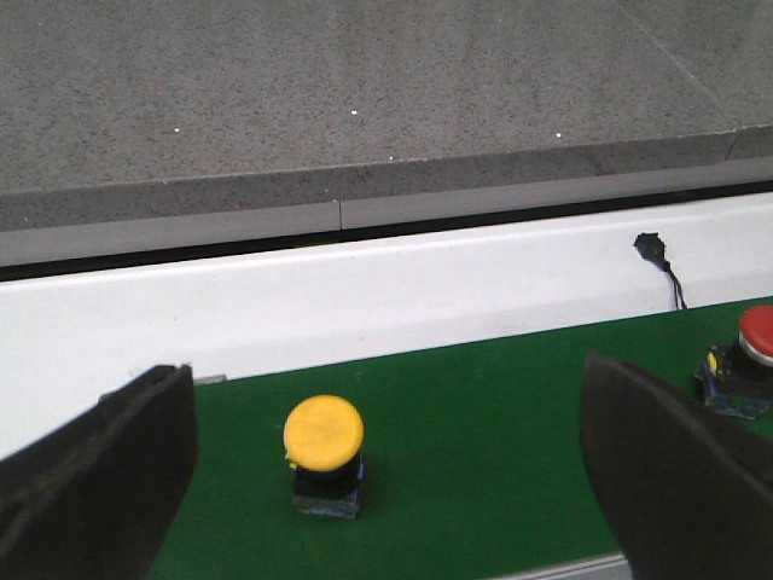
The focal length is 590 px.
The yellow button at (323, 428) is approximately 3.8 cm in width.
